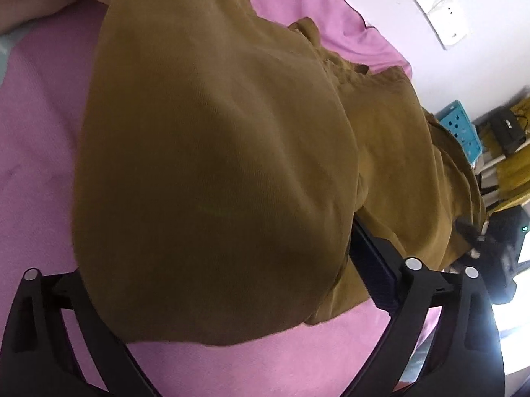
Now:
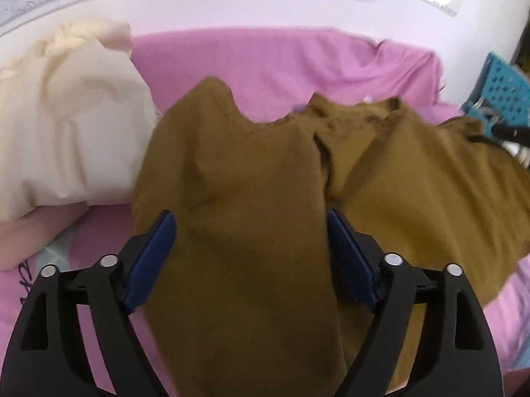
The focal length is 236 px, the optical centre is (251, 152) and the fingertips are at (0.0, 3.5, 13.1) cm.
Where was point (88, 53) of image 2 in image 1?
out of view
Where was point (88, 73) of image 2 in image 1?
out of view
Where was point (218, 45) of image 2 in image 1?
out of view
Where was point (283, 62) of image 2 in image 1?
out of view
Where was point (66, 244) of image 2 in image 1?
[16, 39]
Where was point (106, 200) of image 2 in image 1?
out of view
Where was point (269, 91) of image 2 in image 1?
[257, 5]
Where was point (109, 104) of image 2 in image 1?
out of view
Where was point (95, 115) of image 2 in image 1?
out of view
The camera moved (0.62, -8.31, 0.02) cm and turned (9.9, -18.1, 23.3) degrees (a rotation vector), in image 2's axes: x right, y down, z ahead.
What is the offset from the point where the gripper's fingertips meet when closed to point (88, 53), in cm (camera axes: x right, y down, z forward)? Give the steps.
Same point in image 1: out of view, so can't triangulate
Estimated depth ~ 14.7 cm
Right of the camera ~ -13.3 cm
Down from the camera ~ -8.1 cm
Offset = (right, down, depth) - fingertips = (-13.3, -8.1, 14.7) - (0.0, 3.5, 13.1) = (-13.3, -11.6, 1.6) cm
Between the fingers? no
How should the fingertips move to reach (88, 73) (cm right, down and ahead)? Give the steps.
Same point in image 1: out of view, so can't triangulate
Estimated depth ~ 14.3 cm
Right of the camera ~ -12.6 cm
Down from the camera ~ -6.2 cm
Offset = (right, down, depth) - fingertips = (-12.6, -6.2, 14.3) - (0.0, 3.5, 13.1) = (-12.6, -9.7, 1.2) cm
Between the fingers? no
